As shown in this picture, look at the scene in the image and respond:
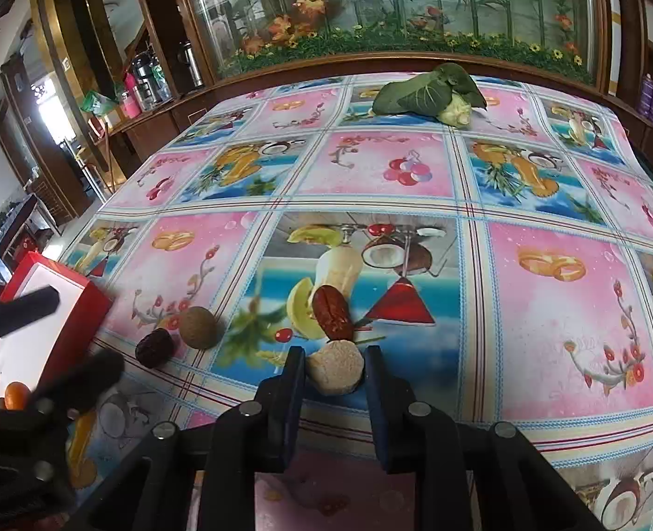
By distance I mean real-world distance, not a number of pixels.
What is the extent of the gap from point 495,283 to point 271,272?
131 millimetres

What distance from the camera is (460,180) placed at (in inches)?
7.99

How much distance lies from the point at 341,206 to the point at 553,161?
0.231 m

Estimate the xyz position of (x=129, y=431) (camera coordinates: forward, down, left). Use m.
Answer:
(0.114, 0.092, 0.114)

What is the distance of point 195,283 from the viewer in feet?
0.594

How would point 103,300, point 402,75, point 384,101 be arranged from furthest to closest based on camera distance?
point 402,75
point 384,101
point 103,300

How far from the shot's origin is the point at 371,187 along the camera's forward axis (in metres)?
0.213

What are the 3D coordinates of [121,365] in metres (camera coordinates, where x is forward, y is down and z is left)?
(0.099, 0.043, 0.093)

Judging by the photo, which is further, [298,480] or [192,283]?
[192,283]

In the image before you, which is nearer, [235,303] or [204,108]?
[235,303]

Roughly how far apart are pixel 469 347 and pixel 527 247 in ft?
0.275

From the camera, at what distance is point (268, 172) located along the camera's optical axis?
0.857 ft

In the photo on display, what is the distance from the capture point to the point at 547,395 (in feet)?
0.301

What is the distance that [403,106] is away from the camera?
0.301 meters

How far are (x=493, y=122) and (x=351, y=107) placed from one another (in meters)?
0.191

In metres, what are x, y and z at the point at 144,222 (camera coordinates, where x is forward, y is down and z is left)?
(0.260, -0.049, 0.194)

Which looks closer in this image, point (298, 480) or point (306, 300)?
point (298, 480)

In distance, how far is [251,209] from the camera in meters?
0.222

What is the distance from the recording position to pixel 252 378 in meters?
0.129

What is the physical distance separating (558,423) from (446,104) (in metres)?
0.305

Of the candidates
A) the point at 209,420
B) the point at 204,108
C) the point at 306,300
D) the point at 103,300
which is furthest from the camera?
the point at 204,108

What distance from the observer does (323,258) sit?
17.3cm

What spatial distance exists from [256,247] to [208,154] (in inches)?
9.13
